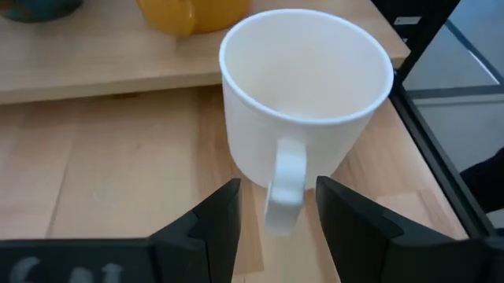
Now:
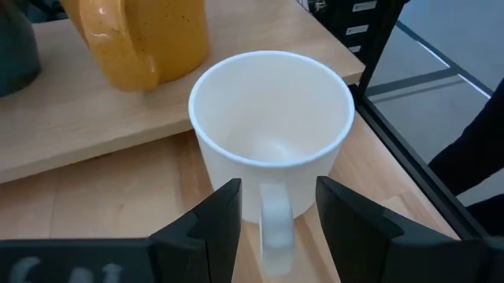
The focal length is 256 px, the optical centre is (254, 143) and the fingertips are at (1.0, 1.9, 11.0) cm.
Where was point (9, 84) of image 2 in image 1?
[51, 11]
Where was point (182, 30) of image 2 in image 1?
out of view
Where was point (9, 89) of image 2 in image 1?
[50, 15]
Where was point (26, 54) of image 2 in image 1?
out of view
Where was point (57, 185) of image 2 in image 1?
[83, 115]
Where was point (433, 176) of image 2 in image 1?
[460, 182]
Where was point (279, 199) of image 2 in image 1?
[296, 157]
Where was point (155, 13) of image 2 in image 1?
out of view
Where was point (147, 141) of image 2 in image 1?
[173, 87]
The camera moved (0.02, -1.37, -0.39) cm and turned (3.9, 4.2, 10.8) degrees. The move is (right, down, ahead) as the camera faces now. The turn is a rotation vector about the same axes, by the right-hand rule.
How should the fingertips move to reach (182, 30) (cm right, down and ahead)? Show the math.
Same point in image 1: out of view, so can't triangulate
Estimated depth ≈ 18.5 cm
Right of the camera ≈ -5.3 cm
Down from the camera ≈ -8.3 cm
From the fingertips = (right, down, depth) − fingertips = (-5.3, -8.3, 18.5) − (1.0, 1.9, 11.0) = (-6.3, -10.2, 7.5) cm
Between the fingers? no
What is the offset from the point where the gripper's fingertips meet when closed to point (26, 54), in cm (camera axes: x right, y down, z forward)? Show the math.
Same point in image 1: out of view, so can't triangulate
Estimated depth ≈ 19.4 cm
Right of the camera ≈ -17.5 cm
Down from the camera ≈ -6.9 cm
From the fingertips = (right, down, depth) − fingertips = (-17.5, -6.9, 19.4) − (1.0, 1.9, 11.0) = (-18.5, -8.8, 8.4) cm
Between the fingers? no
